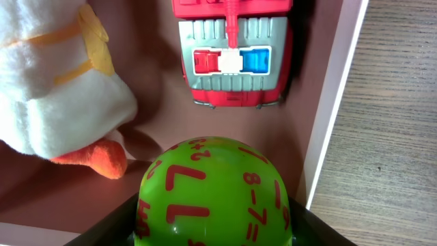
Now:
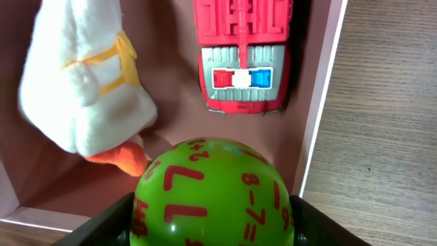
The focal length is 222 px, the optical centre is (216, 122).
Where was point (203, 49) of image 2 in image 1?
[180, 23]
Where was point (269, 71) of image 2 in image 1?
[266, 51]
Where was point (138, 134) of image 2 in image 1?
[116, 130]
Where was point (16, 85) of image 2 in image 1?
out of view
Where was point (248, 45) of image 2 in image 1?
[238, 16]
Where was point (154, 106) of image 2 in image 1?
[133, 97]
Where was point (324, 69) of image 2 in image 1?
[344, 44]
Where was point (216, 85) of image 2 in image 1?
[197, 71]
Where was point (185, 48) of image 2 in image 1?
[167, 30]
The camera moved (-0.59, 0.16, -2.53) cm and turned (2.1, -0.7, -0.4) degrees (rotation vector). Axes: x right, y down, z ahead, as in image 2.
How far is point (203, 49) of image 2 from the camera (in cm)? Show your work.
Match in image 1: (180, 23)
Lens distortion: small
Corrected for the turn = (180, 23) rotated by (-2.1, 0.7, 0.4) degrees = (184, 33)
Disparity in x = 184 - 203 = -19 px
Pixels from centre = 184 - 216 = -32 px
Depth = (focal length × move right - pixels from centre × move ahead) / disparity = (222 × (-0.59) - (-32) × (-2.53)) / (-19) = (-130.98 - 80.96) / (-19) = -211.94 / (-19) = 11.2 cm
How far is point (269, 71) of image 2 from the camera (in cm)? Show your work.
Match in image 1: (266, 51)
Lens distortion: small
Corrected for the turn = (266, 51) rotated by (-2.1, 0.7, 0.4) degrees = (269, 60)
Disparity in y = 60 - 71 = -11 px
Pixels from centre = 60 - 122 = -62 px
Depth = (focal length × move down - pixels from centre × move ahead) / disparity = (222 × 0.16 - (-62) × (-2.53)) / (-11) = (35.52 - 156.86) / (-11) = -121.34 / (-11) = 11.0 cm
